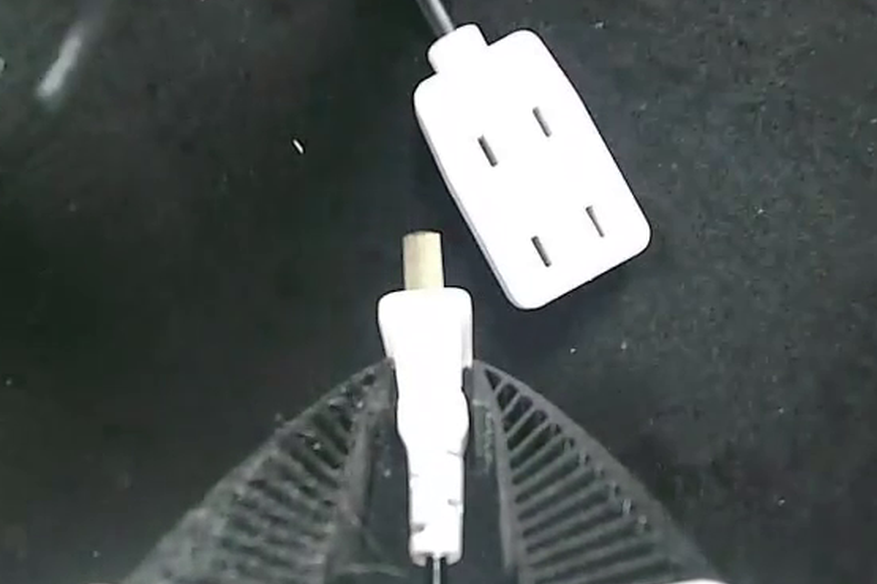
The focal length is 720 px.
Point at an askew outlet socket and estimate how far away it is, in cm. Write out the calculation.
Pixel: (528, 188)
Edges: (455, 32), (588, 279)
Apparent span = sqrt((588 - 455)**2 + (279 - 32)**2) = 281 px
Actual span ~ 5.3 cm
Depth = focal length * actual span / apparent span = 720 * 5.3 / 281 = 13.6 cm
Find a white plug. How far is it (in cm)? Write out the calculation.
Pixel: (427, 378)
Edges: (422, 231), (431, 559)
Apparent span = sqrt((431 - 422)**2 + (559 - 231)**2) = 328 px
Actual span ~ 5.7 cm
Depth = focal length * actual span / apparent span = 720 * 5.7 / 328 = 12.5 cm
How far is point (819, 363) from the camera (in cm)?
15.7
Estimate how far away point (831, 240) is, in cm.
15.7
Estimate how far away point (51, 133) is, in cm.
15.0
